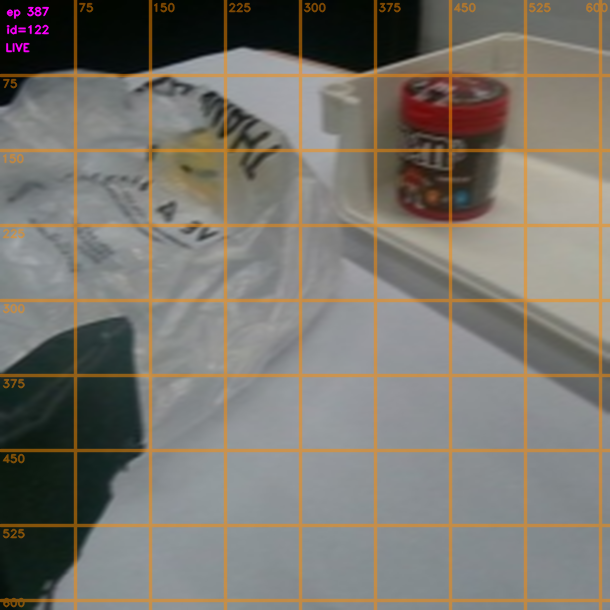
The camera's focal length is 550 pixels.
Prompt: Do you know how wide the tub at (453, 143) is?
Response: About 58 millimetres

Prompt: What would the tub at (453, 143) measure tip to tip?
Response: About 88 millimetres

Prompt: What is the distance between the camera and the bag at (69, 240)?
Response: About 319 millimetres

